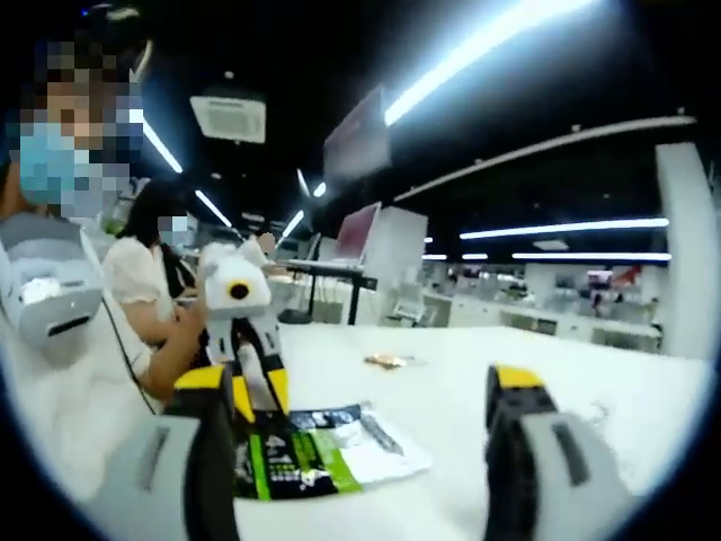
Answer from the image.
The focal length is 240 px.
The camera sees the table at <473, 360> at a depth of 48 cm.
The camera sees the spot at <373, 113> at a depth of 75 cm.
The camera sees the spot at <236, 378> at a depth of 20 cm.
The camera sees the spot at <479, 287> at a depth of 441 cm.
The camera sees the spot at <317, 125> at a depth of 246 cm.
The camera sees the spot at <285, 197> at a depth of 468 cm.
